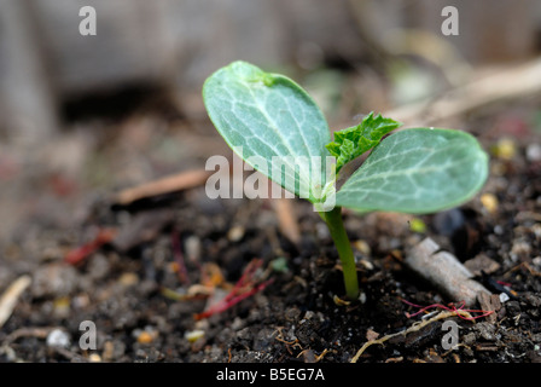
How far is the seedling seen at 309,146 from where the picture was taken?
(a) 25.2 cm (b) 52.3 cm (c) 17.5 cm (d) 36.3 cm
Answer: c
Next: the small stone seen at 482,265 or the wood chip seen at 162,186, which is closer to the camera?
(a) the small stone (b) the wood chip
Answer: a
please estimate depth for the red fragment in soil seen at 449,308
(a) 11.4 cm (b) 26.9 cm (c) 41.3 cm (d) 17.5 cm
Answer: d
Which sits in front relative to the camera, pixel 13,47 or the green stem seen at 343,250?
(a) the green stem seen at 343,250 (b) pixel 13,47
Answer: a
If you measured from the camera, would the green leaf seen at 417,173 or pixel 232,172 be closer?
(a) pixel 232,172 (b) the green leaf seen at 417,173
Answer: b
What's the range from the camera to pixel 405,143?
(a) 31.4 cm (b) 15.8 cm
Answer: b
